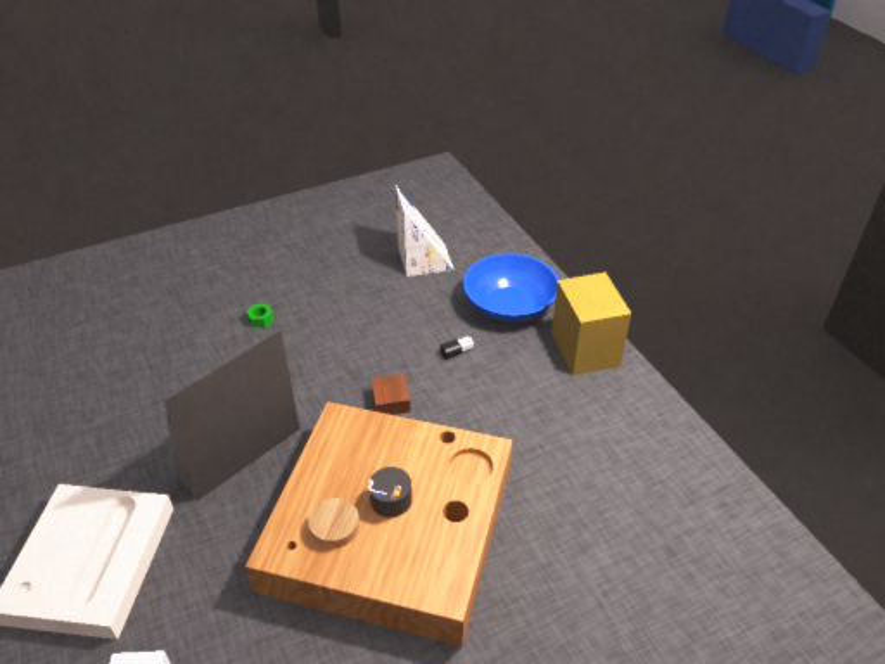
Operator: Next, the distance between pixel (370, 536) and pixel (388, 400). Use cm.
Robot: 17.4
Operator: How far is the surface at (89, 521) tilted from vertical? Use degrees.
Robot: 90
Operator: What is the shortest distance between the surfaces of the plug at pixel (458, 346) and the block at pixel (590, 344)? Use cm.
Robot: 9.2
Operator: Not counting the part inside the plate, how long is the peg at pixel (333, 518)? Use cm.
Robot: 1.2
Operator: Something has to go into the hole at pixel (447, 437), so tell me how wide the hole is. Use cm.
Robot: 1.5
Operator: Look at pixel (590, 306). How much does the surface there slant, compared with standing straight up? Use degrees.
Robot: 90
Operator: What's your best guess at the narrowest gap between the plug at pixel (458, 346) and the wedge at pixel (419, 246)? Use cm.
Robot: 12.9
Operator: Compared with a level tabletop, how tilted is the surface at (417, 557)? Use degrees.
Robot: 0
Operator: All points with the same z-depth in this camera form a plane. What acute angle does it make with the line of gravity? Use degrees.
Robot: 43
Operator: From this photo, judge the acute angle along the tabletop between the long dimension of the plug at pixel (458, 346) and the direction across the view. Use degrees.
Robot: 28
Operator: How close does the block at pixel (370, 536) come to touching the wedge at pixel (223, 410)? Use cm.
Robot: 3.0
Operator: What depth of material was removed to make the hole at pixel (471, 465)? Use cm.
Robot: 0.7
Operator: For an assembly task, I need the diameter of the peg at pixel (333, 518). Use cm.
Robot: 4.2
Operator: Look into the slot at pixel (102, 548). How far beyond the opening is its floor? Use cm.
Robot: 1.2
